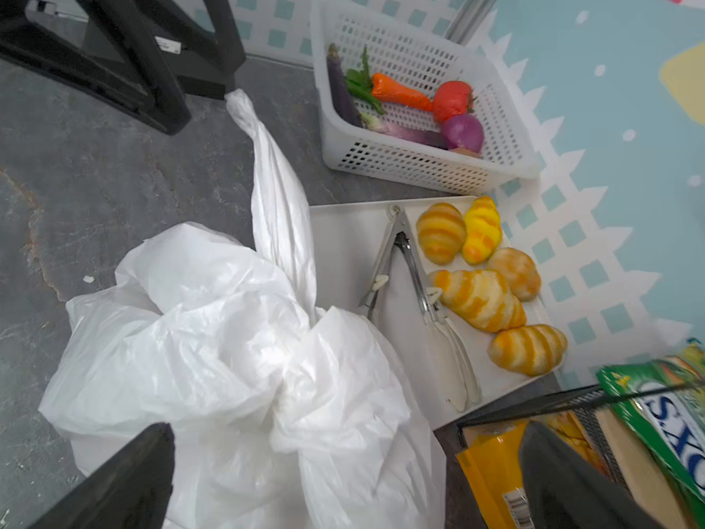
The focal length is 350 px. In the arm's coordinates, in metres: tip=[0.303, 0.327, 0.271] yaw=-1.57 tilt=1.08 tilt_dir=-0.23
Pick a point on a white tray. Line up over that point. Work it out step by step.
White tray: at (349, 226)
Going straight down, the gripper lands at: (216, 475)
Gap right in the image ≈ 0.119 m
Gap up in the image ≈ 0.264 m
Image right, in the arm's axes = (cos(yaw), sin(yaw)) = (cos(-1.57), sin(-1.57)) = (0.001, -1.000)
Image up, in the arm's axes = (-sin(yaw), cos(yaw)) = (1.000, 0.001)
Move = gap right · image right + gap up · image up = 0.119 · (0.001, -1.000) + 0.264 · (1.000, 0.001) = (0.264, -0.119) m
New position = tip + move = (0.303, 0.327) + (0.264, -0.119) = (0.567, 0.208) m
Distance to move = √(0.264² + (-0.119)²) = 0.290 m
Already lined up (within 0.02 m)? 0.290 ≥ 0.02, so no
